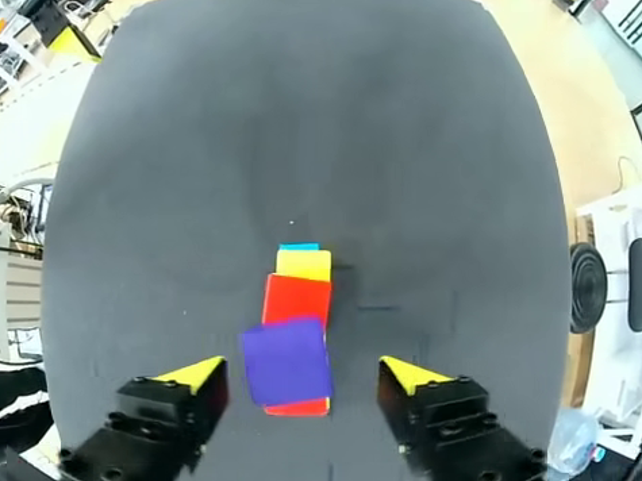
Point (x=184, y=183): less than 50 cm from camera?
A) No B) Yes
B

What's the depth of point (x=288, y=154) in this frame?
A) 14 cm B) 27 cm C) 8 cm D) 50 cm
B

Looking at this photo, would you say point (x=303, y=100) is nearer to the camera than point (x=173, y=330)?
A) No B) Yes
A

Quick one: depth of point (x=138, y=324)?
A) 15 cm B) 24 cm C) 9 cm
B

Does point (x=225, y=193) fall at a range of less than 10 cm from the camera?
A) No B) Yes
A

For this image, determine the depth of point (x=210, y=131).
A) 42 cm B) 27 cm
B

